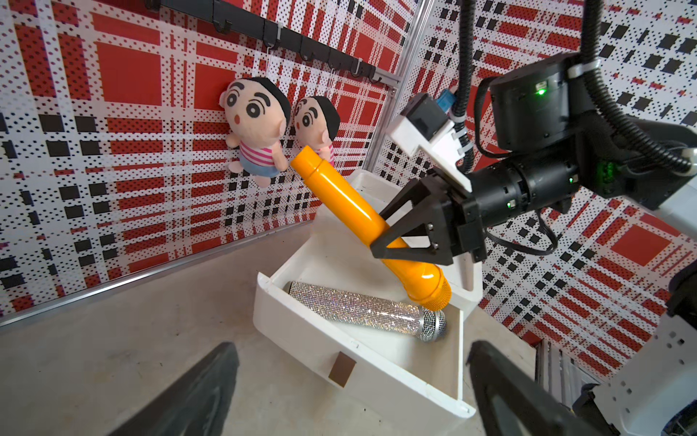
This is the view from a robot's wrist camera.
Centering the tool tip on the silver glitter microphone near (361, 308) calls for a sideways translation of 12 millimetres to the right.
The distance separating the orange microphone near (340, 192) from the fingertips is 165 millimetres.
The approach depth from the fingertips to the open white drawer near (301, 332) is about 129 millimetres.
The lateral offset of the open white drawer near (301, 332) from the gripper fingertips is 58 millimetres to the left.
The forward distance from the fingertips along the approach axis to the silver glitter microphone near (361, 308) is 182 millimetres.
